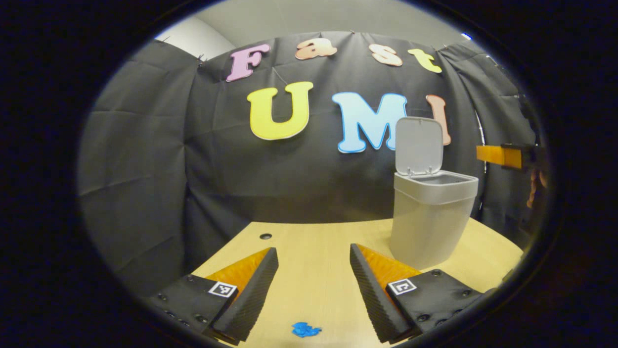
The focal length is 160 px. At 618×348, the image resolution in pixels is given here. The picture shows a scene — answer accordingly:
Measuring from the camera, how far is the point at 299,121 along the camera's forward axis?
2.401ft

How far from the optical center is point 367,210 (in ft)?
2.397

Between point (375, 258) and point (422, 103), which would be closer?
point (375, 258)

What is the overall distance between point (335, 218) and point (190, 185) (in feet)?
3.255

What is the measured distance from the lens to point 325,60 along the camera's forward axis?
675mm

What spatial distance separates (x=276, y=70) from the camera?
0.720 m

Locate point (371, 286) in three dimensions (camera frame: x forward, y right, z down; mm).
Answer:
(68, 38, 79)

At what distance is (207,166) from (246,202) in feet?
1.206

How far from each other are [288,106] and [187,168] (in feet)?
2.712

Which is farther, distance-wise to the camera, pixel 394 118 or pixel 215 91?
pixel 215 91

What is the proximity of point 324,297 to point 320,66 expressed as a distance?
1.104m

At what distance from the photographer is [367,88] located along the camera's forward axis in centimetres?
66.6

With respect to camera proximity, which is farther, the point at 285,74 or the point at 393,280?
the point at 285,74

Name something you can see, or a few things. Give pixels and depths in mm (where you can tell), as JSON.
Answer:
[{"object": "small blue scrap", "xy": [305, 329]}, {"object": "counter", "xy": [317, 253], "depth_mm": 504}]

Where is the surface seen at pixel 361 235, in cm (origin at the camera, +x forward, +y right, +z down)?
(60.2, 22.5, 29.6)

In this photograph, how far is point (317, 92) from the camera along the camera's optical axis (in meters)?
0.706

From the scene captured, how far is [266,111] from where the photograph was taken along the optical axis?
749 millimetres

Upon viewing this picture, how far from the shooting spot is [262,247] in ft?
1.825
